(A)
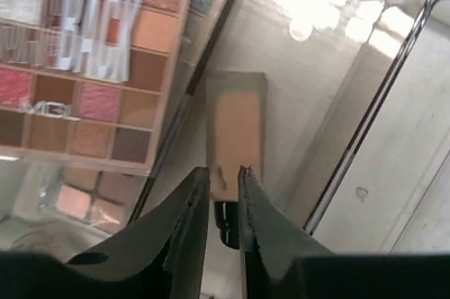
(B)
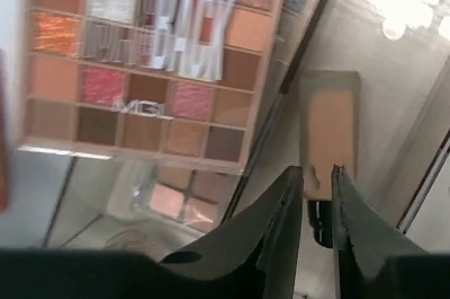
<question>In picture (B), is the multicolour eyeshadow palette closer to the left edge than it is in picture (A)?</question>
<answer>no</answer>
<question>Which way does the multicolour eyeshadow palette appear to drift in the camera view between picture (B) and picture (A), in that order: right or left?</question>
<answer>left</answer>
